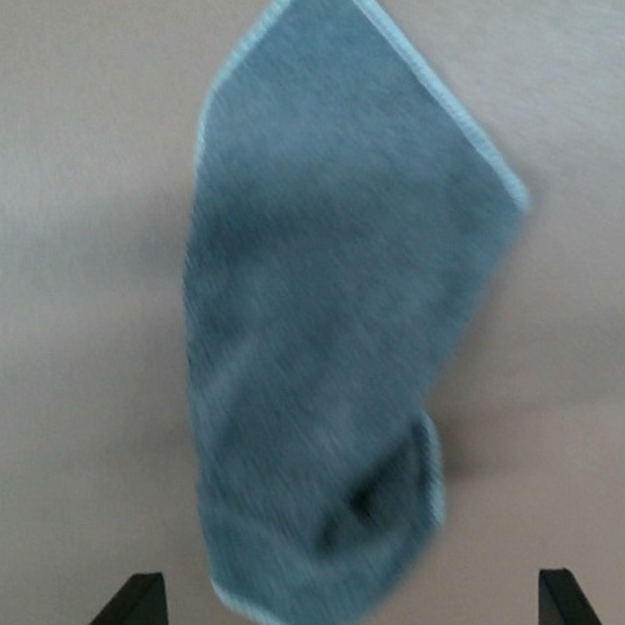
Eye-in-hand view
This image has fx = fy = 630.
(1) What is the separation between the fingertips and the towel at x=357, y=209? Measure in mm.
Solution: Roughly 131 millimeters.
